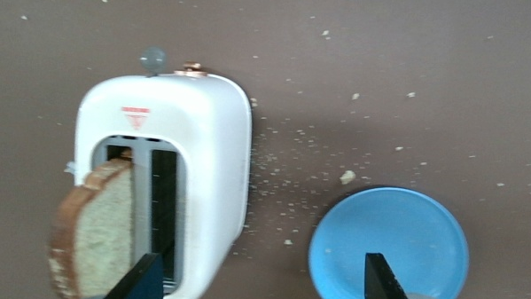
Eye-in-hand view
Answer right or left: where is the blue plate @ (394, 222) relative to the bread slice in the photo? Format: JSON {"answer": "right"}
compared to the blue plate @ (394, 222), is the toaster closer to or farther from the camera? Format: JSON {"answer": "closer"}
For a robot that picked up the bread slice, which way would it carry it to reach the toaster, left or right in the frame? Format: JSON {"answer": "right"}
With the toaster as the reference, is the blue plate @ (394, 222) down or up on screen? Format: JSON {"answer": "down"}
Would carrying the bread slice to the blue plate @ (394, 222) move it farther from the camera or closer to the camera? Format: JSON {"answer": "farther"}
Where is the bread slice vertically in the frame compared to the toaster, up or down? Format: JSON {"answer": "down"}
